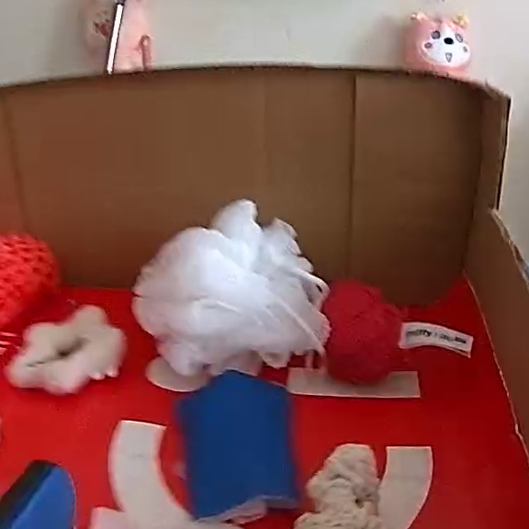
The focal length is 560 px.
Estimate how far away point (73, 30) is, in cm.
119.2
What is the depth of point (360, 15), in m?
1.136
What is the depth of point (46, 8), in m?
1.162
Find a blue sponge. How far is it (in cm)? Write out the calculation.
Position in the image: (239, 418)
Opposite edges: (185, 450), (291, 440)
Span in pixels = sqrt((291 - 185)^2 + (450 - 440)^2) = 106 px
Physical span ≈ 4.4 cm
Distance from the camera = focal length * physical span / span in pixels = 560 * 4.4 / 106 = 23.2 cm
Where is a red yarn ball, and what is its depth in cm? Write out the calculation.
Position in the image: (361, 352)
Opposite edges: (330, 329), (400, 338)
Span in pixels = sqrt((400 - 330)^2 + (338 - 329)^2) = 71 px
Physical span ≈ 3.3 cm
Distance from the camera = focal length * physical span / span in pixels = 560 * 3.3 / 71 = 26.0 cm
